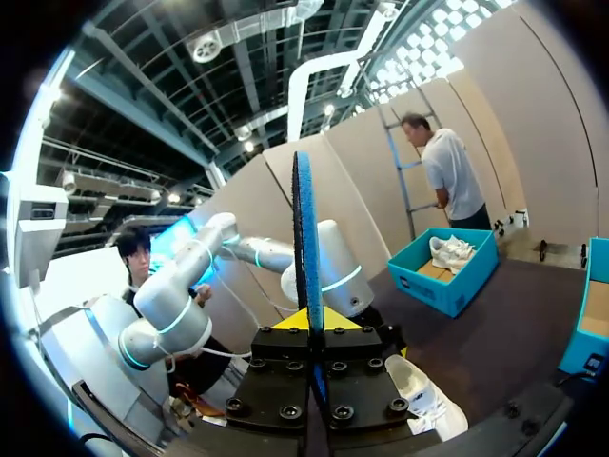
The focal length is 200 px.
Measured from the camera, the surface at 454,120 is 149.5 cm away.
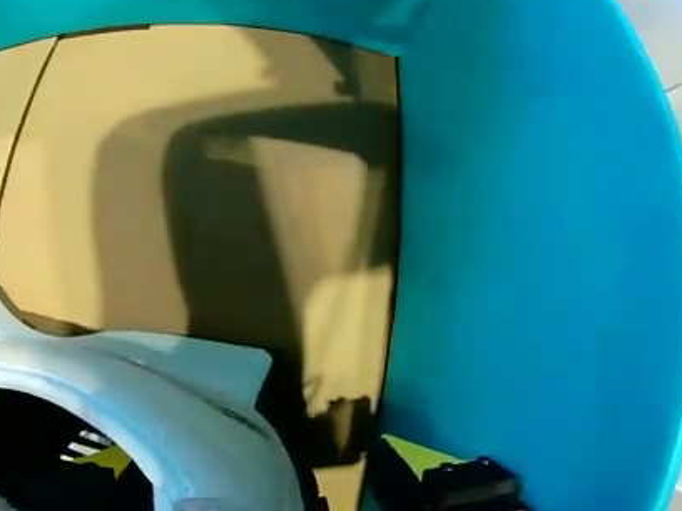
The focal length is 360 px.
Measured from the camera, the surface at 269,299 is 15.0 cm away.
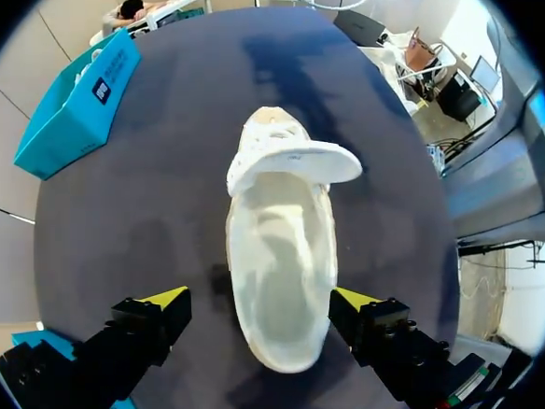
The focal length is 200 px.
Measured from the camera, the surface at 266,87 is 31.9 cm away.
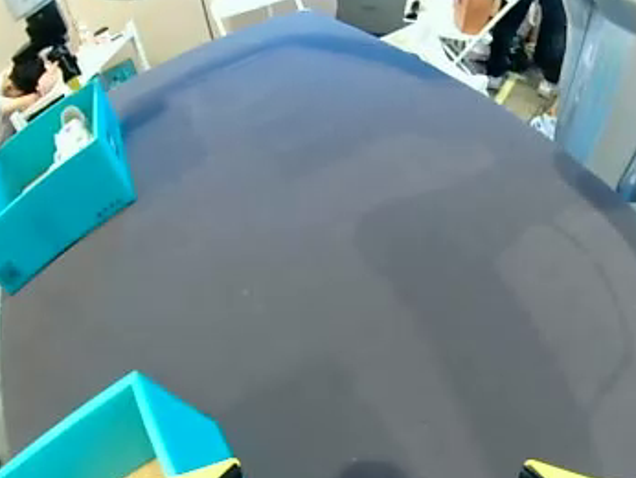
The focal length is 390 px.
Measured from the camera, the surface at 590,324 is 35.4 cm away.
